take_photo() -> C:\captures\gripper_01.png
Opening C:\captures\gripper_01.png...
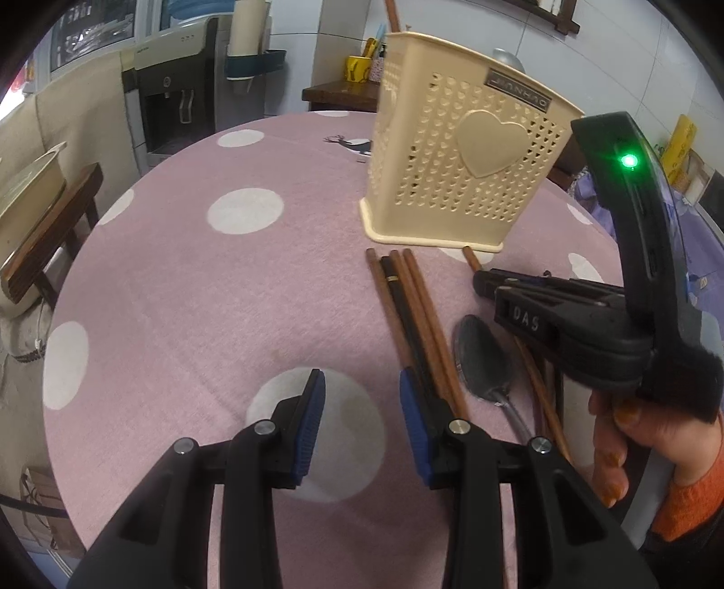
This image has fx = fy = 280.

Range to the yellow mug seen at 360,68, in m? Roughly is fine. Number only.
0.72

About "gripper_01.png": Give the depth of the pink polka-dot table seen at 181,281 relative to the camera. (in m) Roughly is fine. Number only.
0.16

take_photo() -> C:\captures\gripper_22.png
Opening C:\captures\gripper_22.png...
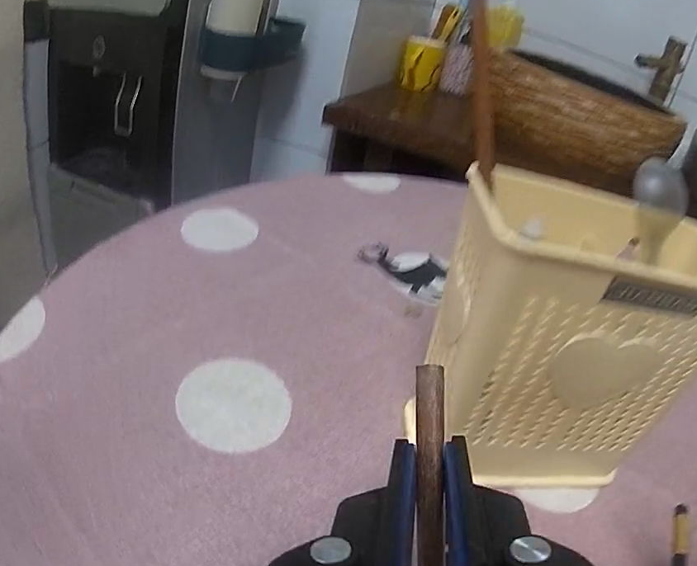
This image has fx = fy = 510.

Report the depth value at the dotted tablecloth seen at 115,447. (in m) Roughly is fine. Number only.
0.25

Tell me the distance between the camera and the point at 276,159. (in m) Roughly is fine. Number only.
0.99

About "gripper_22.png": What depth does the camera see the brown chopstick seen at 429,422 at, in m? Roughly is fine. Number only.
0.12

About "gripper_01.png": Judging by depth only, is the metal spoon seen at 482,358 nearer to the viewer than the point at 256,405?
No

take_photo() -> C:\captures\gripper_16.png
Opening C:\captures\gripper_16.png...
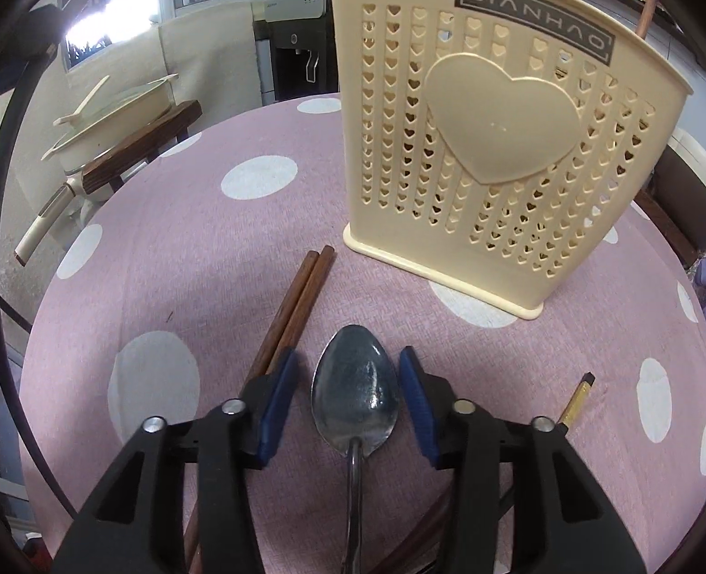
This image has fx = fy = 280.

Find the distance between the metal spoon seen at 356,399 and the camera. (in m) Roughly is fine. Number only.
0.11

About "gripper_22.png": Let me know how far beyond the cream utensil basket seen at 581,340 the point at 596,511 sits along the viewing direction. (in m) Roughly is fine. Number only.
0.06

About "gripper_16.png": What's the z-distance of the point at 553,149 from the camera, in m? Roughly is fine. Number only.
0.07

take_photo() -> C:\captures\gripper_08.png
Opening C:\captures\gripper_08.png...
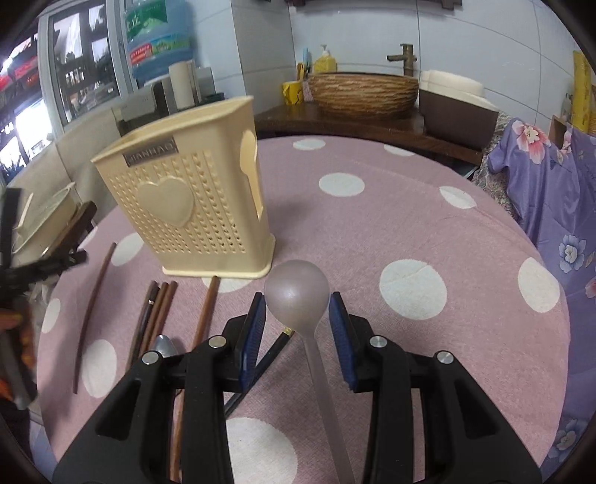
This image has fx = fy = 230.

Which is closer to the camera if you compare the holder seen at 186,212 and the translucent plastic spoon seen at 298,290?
translucent plastic spoon

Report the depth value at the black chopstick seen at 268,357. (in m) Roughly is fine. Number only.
0.16

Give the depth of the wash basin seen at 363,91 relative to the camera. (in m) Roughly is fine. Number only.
0.52

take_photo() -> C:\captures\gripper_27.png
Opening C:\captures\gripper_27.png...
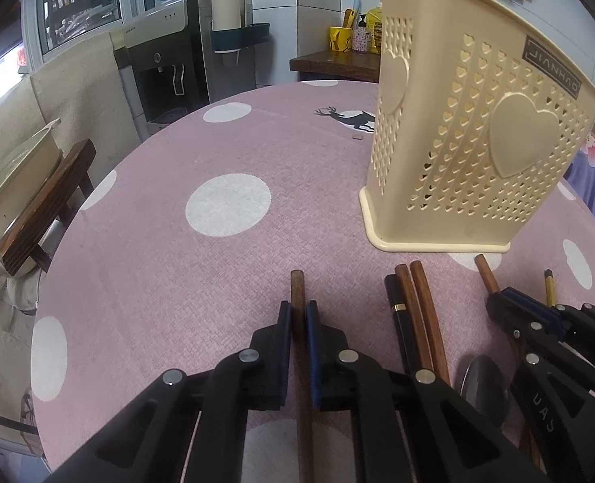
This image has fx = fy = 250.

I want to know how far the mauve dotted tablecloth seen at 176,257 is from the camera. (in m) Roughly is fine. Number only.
0.15

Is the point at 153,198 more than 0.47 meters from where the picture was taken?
No

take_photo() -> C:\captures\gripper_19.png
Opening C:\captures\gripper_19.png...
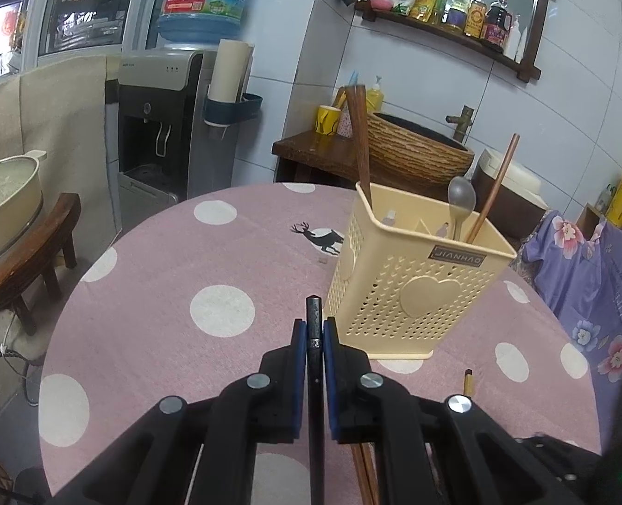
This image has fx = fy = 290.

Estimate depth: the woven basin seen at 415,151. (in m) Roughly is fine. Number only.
0.70

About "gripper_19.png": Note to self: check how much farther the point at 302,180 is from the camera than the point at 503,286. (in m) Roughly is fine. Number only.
0.41

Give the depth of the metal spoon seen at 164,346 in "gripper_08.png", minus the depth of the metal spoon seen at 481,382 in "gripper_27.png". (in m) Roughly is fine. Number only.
0.07

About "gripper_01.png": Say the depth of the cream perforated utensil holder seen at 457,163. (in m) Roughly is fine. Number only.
0.16

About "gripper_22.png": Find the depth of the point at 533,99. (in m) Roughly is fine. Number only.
0.71

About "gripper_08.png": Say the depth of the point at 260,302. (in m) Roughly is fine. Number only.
0.11

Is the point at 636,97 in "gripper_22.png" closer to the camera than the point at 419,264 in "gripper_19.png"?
No

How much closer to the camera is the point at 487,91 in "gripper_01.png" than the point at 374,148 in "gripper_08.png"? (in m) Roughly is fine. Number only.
0.31

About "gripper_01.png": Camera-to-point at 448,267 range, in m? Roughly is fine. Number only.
0.21

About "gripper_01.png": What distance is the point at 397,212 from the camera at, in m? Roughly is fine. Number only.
0.20

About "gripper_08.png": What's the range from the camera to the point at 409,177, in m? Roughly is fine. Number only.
0.34

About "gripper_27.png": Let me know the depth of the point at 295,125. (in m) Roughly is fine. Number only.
0.27

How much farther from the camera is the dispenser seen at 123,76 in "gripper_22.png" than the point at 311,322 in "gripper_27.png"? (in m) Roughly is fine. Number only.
0.62

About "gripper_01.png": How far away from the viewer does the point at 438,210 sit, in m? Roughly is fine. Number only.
0.20

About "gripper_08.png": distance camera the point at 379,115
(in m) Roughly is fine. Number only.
0.58

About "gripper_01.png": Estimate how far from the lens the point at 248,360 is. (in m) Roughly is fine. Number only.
0.14

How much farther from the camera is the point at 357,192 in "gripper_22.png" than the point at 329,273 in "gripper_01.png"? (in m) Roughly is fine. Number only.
0.35

